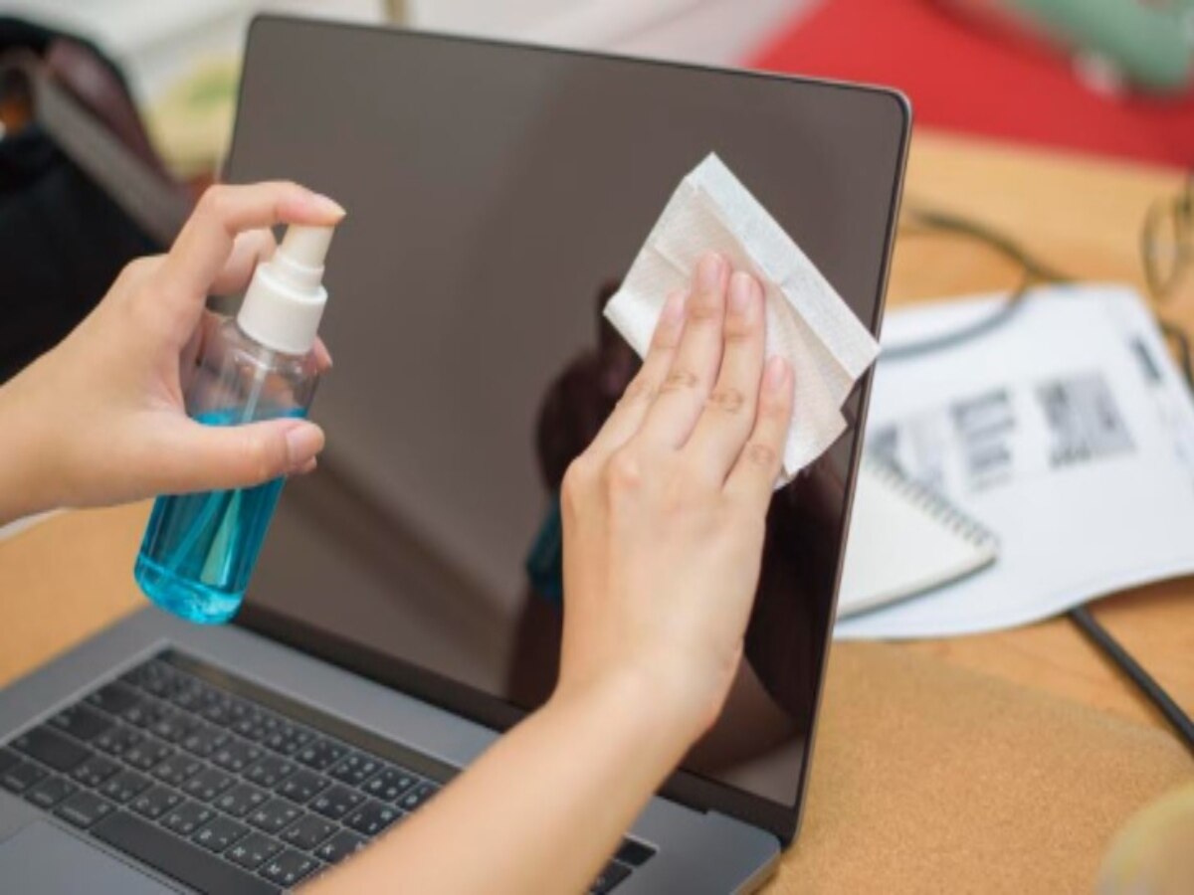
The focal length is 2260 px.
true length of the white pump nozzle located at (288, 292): 4.0 cm
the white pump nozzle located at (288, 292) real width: 2.4 cm
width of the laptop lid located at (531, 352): 28.6 cm
